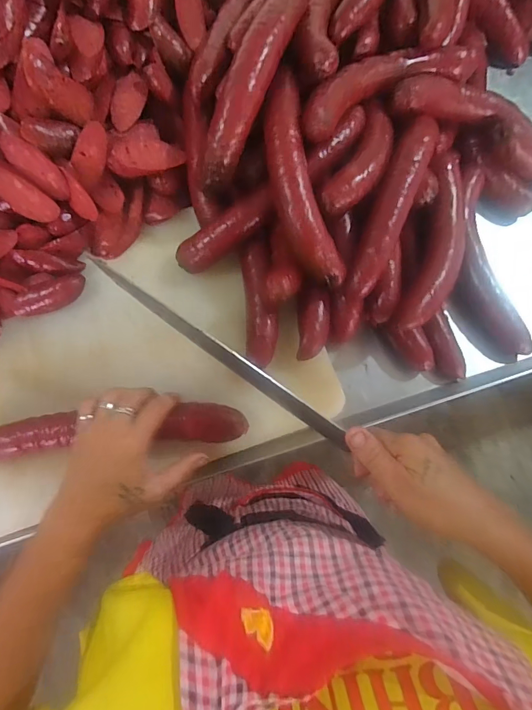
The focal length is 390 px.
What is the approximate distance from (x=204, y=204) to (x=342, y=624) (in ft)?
1.320

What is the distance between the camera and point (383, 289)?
431 mm

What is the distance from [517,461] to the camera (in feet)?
4.495

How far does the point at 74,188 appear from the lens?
391mm

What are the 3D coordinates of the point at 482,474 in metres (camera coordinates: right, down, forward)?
(0.675, 0.374, 1.334)

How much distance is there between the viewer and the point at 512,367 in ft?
1.592

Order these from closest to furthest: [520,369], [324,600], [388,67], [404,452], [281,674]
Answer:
[281,674]
[324,600]
[404,452]
[388,67]
[520,369]

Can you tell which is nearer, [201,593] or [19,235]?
[201,593]

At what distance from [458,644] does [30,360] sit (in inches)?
16.93

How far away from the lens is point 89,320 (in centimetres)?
42.6

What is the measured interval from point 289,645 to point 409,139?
460 mm

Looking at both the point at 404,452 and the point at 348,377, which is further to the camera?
the point at 348,377

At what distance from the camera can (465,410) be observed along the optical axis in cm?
134.8

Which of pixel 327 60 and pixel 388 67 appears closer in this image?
pixel 327 60

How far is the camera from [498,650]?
23.4 cm

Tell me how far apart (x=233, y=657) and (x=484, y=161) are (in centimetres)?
58.1

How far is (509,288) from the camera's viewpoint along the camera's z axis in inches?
25.79

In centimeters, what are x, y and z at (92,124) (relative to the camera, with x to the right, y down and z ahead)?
(-18.0, -23.8, 38.2)

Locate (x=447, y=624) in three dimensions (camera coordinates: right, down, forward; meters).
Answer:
(0.099, 0.149, 0.236)

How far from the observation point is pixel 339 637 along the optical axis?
218mm

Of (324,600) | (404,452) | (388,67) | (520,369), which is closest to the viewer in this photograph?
(324,600)

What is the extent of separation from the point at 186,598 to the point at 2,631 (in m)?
0.163

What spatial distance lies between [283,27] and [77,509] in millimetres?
487
